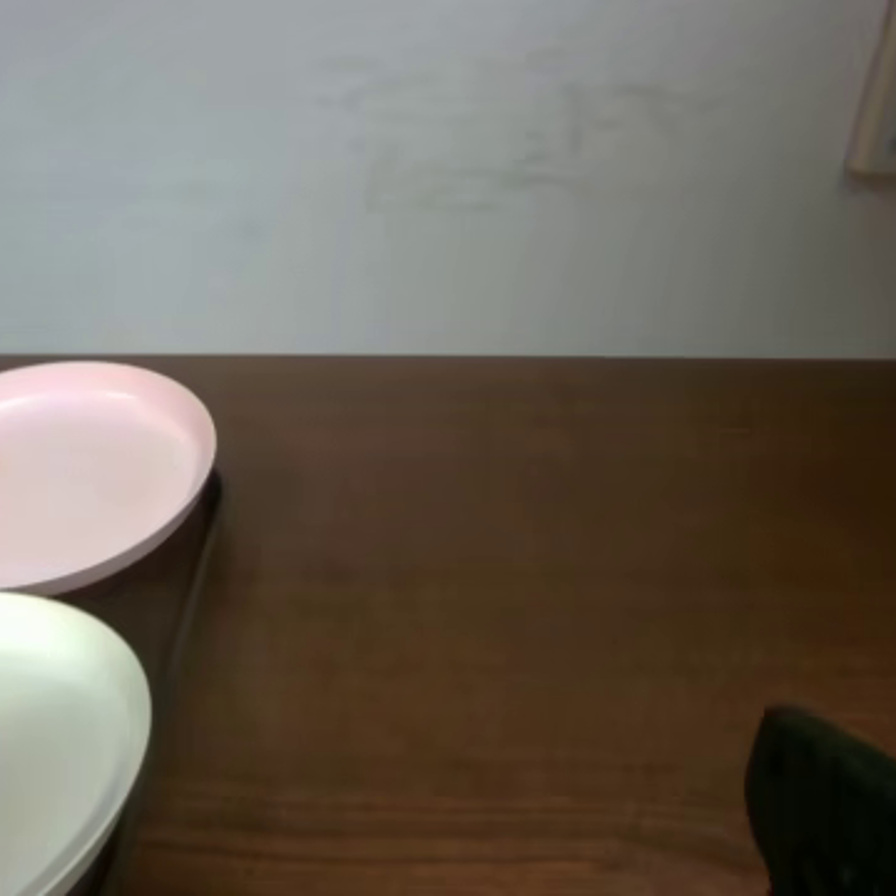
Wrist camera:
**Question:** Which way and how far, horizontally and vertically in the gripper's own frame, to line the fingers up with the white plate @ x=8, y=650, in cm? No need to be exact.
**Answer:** 15 centimeters to the left and 14 centimeters down.

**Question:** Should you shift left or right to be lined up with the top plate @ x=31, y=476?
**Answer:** Left.

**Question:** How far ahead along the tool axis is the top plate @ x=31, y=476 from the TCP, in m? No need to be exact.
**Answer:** 0.33 meters.

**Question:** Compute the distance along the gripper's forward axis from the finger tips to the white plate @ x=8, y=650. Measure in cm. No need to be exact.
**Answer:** 19 centimeters.

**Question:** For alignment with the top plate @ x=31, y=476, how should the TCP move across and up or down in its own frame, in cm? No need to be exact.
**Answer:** 19 centimeters to the left and 13 centimeters down.

